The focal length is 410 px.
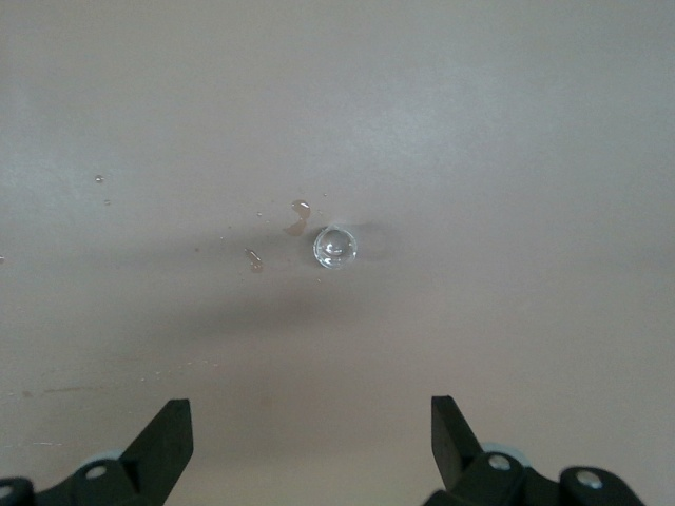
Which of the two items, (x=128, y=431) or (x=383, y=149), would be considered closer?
(x=383, y=149)

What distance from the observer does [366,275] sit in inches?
21.56

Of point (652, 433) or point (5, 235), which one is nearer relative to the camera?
point (5, 235)

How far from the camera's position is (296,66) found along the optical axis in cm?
49.9

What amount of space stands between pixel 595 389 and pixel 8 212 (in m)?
0.842

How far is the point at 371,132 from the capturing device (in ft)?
1.681

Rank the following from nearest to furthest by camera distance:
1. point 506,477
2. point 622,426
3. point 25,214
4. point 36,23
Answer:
point 506,477
point 36,23
point 25,214
point 622,426

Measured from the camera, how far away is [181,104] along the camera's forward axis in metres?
0.508

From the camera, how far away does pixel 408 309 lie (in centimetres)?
55.6

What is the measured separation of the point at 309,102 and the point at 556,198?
13.35 inches

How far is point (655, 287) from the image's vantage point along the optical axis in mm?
546

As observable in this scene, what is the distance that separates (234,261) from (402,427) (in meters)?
0.337

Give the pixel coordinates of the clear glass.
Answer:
[334, 247]

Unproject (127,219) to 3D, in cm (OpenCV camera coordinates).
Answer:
(-28.1, -4.6, 53.7)

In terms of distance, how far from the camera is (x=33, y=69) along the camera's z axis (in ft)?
1.646

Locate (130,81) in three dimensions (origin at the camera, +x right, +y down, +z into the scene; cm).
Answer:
(-26.1, -21.6, 50.4)

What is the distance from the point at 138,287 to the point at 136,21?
13.18 inches

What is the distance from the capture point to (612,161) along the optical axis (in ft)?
1.691
